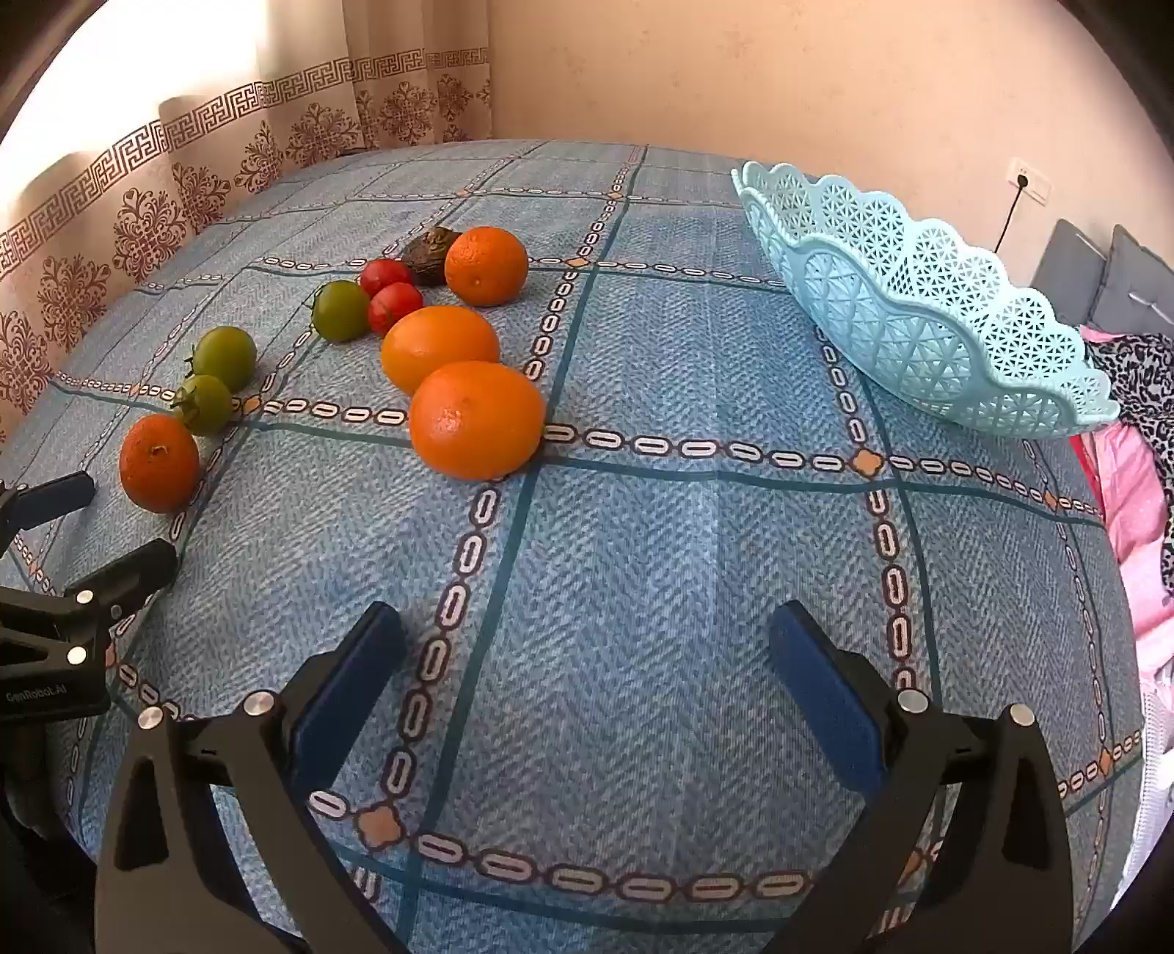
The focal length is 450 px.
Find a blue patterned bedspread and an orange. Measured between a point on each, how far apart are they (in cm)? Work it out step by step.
Blue patterned bedspread: pixel (588, 763), depth ≈ 8.9 cm
Orange: pixel (475, 415), depth ≈ 12.2 cm
Difference across the image ≈ 8.9 cm
Depth difference = 12.2 − 8.9 = 3.3 cm
Straight-line distance = √(difference across the image² + depth difference²) = √(8.9² + 3.3²) = 9.5 cm
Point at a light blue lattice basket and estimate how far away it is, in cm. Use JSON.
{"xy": [927, 312], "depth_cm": 8.8}
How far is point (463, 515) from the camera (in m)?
0.131
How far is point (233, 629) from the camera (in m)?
0.102
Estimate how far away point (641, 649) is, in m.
0.107
